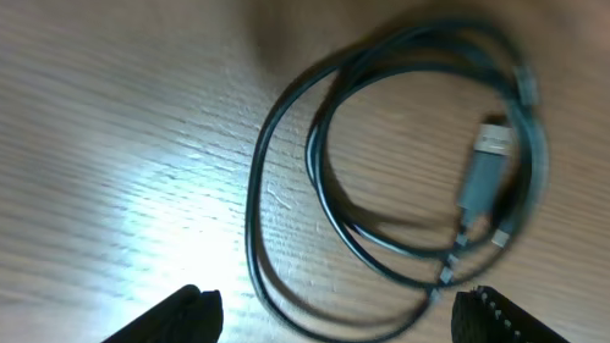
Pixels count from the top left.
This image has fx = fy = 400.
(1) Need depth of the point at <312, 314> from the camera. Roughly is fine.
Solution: Approx. 196 mm
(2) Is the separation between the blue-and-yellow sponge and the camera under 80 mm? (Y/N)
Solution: Not visible
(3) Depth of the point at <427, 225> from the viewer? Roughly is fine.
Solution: Approx. 182 mm
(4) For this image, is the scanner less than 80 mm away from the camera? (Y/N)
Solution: Not in view
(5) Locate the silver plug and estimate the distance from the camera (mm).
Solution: <481, 187>, 170 mm
